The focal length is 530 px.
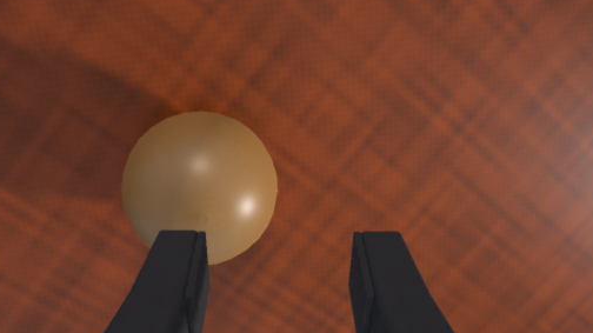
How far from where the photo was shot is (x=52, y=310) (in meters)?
0.171

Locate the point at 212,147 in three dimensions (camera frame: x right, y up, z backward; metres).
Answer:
(-0.021, 0.005, -0.129)

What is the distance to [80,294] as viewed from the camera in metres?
0.172

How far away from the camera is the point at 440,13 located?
0.167 metres

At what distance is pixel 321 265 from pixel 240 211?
2.61 inches

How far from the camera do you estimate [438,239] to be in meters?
0.193

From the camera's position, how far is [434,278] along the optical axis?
19.9 centimetres

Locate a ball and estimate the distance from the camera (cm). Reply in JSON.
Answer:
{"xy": [200, 182], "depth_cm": 12.5}

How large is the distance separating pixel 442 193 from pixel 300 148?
0.180 ft

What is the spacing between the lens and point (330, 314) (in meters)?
0.194

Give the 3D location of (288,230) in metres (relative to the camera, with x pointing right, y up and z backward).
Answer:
(-0.003, -0.022, -0.180)

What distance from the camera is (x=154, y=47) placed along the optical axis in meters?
0.152

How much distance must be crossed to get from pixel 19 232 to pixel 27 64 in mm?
53

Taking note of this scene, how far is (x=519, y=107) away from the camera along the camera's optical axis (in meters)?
0.183
